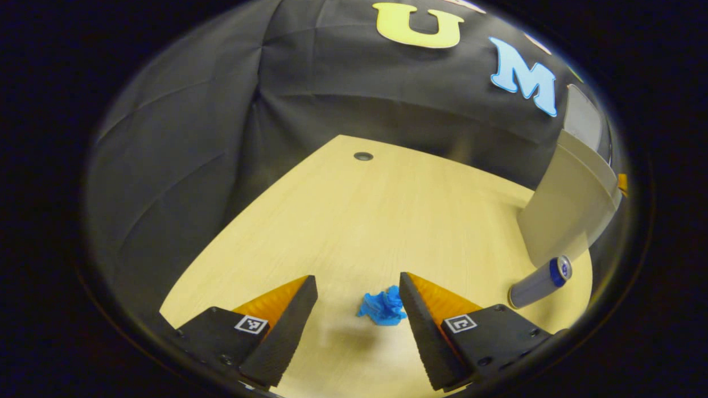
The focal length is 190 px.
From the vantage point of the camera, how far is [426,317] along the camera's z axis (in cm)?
8.3

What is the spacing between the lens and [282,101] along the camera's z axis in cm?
89.9

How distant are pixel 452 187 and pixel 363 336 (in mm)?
480

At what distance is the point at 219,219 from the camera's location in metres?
1.003

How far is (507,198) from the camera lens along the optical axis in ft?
1.487

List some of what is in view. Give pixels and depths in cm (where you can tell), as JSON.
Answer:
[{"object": "bin", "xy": [563, 211]}, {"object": "desktop", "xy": [352, 220], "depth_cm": 36.2}]

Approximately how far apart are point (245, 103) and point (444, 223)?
1247 mm

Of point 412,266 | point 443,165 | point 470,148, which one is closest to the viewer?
point 412,266

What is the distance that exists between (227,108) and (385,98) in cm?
88.3

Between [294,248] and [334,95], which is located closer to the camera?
[294,248]

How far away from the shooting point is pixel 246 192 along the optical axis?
3.917 ft

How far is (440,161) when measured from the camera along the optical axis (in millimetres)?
624

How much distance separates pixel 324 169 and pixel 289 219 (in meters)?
0.227

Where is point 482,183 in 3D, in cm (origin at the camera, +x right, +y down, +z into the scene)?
(44.5, -6.3, 51.8)

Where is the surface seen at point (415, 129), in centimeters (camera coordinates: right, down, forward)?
(29.7, -38.1, 78.4)

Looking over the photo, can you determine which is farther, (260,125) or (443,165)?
(260,125)

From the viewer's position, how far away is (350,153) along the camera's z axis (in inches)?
24.52

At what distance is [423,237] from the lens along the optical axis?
332 millimetres
